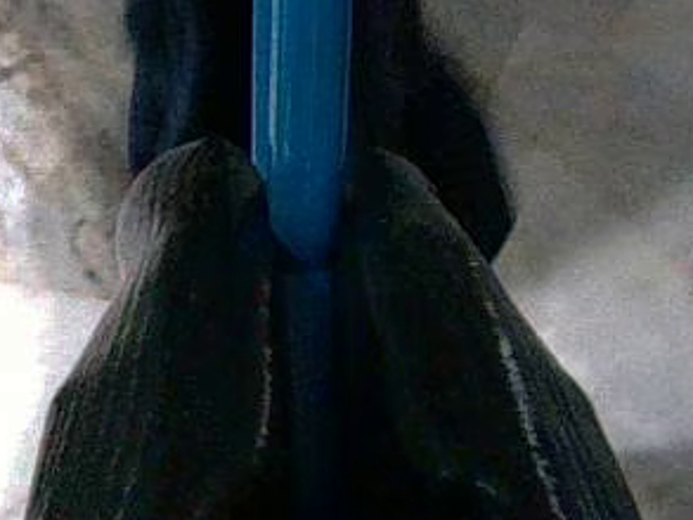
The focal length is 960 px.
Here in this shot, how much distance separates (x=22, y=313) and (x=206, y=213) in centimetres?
82.6

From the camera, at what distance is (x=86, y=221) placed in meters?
0.886

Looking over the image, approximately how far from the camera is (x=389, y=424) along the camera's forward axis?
6.6 centimetres

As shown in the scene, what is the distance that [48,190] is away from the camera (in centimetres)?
90.3

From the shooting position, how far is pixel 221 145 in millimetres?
88

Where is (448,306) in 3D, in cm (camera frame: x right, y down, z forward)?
(0.7, 0.3, 7.0)

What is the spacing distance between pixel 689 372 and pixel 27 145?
63.1 centimetres

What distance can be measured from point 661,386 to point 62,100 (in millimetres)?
610

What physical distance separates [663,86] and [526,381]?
91.2 centimetres

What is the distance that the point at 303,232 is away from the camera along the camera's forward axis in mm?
80

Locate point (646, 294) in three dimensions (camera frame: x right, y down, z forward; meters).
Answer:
(0.244, 0.026, 0.837)

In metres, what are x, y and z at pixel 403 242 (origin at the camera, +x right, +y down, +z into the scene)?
(0.004, -0.001, 0.076)

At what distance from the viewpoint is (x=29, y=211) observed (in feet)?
2.933

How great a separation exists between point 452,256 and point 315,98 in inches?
0.71

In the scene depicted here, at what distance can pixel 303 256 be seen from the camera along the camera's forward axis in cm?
8.0

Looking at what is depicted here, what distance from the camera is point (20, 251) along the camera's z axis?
87.8cm

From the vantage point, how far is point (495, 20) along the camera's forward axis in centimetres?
96.1

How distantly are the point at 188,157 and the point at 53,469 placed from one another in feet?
0.112
